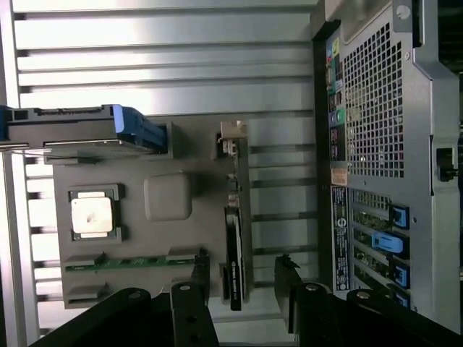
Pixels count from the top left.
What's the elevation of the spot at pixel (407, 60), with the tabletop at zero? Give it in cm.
Roughly 15.0 centimetres.
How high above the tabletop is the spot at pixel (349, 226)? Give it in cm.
Roughly 1.8 centimetres.
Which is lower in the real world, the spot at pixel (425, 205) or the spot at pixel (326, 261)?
The spot at pixel (326, 261).
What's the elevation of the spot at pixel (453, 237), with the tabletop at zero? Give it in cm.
Roughly 16.9 centimetres.
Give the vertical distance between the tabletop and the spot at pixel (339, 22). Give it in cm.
Roughly 5.9 centimetres.
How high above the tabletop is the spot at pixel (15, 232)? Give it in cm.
Roughly 0.0 centimetres.
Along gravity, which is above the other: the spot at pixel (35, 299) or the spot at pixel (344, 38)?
The spot at pixel (344, 38).
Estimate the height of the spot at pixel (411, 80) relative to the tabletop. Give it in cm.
Roughly 15.3 centimetres.
